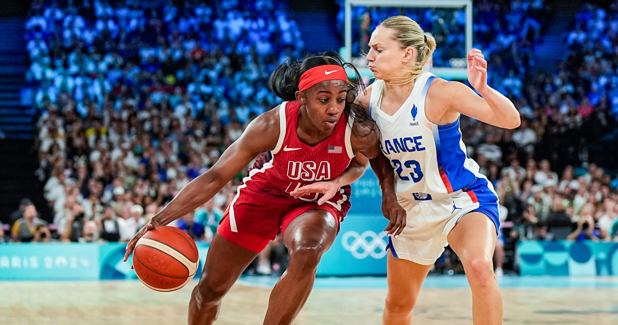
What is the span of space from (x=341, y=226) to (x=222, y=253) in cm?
682

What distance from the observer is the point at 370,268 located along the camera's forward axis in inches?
440

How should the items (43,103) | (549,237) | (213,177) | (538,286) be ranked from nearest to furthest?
(213,177) → (538,286) → (549,237) → (43,103)

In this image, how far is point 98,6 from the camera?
16.5 metres

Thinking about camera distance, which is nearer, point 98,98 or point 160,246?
point 160,246

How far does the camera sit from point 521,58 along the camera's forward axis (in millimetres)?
17906

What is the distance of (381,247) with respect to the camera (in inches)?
441

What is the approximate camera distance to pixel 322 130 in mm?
3777

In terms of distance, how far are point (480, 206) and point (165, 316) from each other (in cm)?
375

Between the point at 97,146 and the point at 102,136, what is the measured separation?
0.78 ft

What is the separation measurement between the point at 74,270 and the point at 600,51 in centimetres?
1363

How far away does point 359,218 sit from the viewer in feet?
35.6

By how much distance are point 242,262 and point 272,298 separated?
585mm

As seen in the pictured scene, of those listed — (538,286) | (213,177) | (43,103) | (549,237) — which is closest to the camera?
(213,177)

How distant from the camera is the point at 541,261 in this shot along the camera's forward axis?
38.8 feet

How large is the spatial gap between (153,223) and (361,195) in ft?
25.8

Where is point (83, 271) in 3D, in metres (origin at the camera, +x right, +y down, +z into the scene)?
(-3.67, 1.77, 11.25)

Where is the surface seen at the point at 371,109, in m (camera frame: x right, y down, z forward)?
(0.37, -0.31, 4.09)

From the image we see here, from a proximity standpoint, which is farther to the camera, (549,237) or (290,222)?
(549,237)

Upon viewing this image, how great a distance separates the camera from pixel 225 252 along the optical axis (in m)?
4.10

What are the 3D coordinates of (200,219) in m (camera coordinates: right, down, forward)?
(-1.87, 0.98, 11.86)

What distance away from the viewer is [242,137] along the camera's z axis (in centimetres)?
381

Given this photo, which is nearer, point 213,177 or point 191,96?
point 213,177
